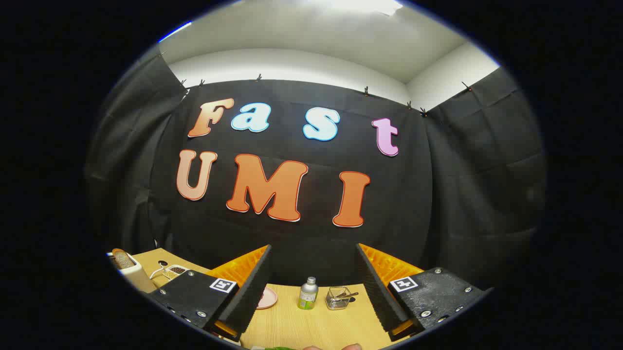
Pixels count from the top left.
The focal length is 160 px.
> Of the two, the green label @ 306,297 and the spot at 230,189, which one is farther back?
The spot at 230,189.
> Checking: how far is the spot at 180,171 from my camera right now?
68.4 cm.
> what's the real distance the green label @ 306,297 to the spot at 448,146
111.5 cm.
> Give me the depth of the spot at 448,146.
69.4 cm.
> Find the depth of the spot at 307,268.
65.1 cm.
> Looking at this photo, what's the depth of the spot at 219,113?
77.8 cm.
